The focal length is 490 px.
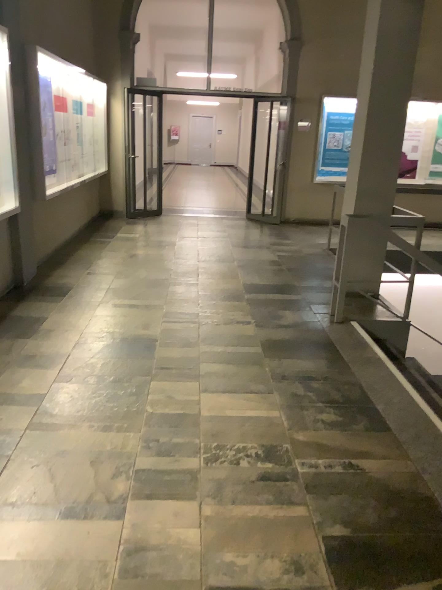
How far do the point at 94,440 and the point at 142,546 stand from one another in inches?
28.8

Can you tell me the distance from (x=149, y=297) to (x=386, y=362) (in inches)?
85.5

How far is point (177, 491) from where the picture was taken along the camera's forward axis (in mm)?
2123

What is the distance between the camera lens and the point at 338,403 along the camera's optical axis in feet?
9.57

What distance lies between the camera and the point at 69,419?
8.53ft

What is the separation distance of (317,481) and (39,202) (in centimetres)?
393

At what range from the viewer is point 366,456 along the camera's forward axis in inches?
95.4

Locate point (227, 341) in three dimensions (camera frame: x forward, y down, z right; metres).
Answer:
(3.71, 0.40, 0.06)

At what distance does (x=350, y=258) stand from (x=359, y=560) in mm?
3244

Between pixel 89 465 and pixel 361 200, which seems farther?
pixel 361 200

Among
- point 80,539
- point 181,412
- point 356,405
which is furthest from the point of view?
point 356,405

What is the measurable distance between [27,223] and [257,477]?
11.1 ft

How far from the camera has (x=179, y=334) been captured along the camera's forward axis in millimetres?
3787

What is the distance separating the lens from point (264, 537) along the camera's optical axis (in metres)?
1.90

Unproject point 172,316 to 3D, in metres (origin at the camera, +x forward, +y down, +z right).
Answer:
(4.16, 0.23, -0.40)

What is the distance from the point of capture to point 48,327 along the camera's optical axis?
12.5 ft

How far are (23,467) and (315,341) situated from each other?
232 centimetres

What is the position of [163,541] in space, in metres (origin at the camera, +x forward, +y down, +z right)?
(1.85, 0.96, -0.21)

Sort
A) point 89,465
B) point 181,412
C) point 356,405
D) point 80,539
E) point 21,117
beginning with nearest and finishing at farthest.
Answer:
point 80,539
point 89,465
point 181,412
point 356,405
point 21,117

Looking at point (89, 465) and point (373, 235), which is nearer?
point (89, 465)

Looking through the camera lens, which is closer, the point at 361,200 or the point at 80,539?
the point at 80,539

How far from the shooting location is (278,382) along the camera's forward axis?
3.12 metres

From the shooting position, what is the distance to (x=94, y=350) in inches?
135
